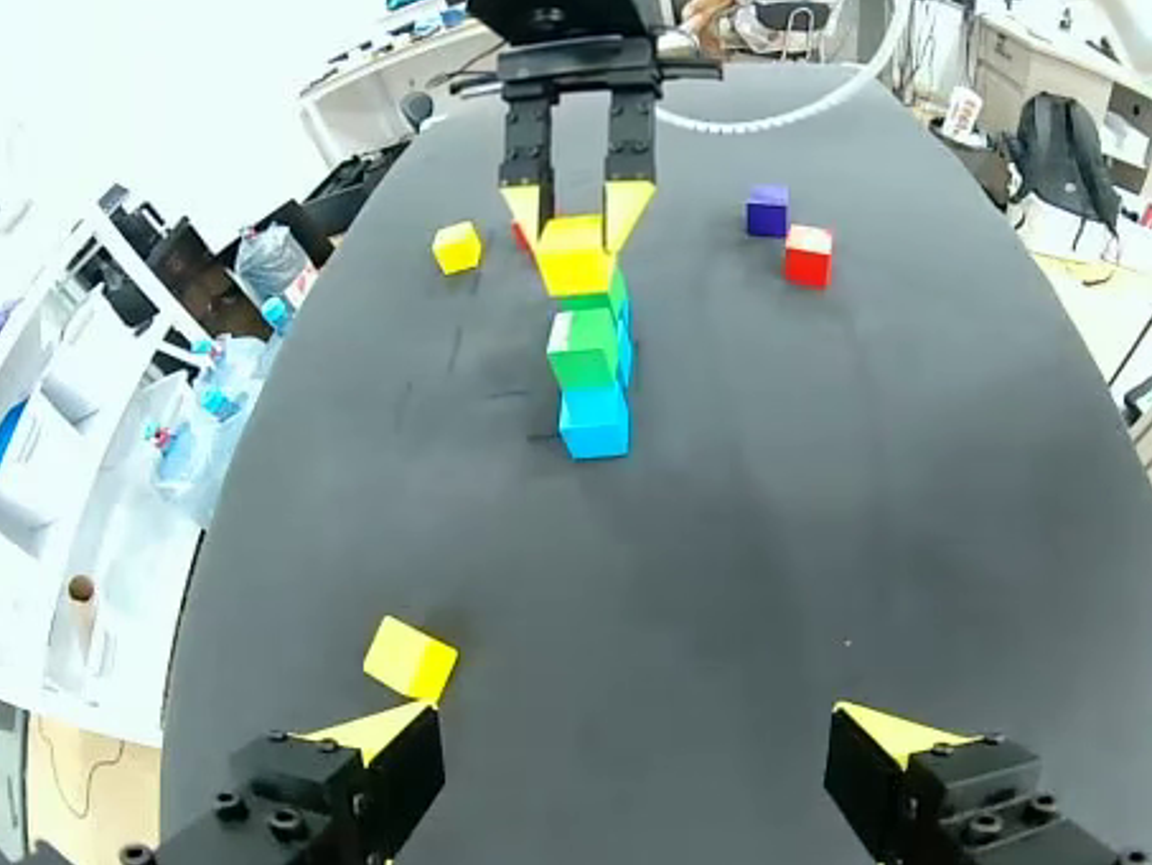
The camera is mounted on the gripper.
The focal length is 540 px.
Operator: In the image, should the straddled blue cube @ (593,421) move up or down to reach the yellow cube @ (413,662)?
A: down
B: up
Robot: A
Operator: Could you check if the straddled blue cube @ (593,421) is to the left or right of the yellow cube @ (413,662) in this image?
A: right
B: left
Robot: A
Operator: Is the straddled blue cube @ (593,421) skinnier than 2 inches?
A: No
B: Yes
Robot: B
